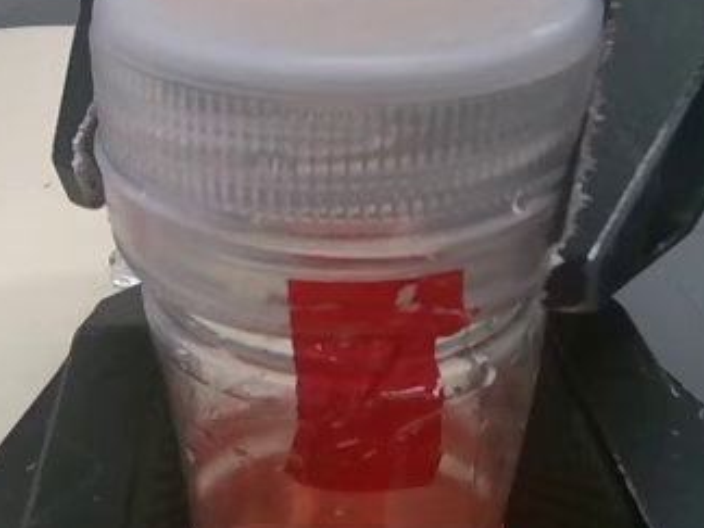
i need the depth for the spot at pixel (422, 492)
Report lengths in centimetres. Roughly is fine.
about 7 cm
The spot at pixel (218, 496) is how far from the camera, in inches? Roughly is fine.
about 3 in
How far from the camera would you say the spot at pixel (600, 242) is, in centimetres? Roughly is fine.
about 6 cm
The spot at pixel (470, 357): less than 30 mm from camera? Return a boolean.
false
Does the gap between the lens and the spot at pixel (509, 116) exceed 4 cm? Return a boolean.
true
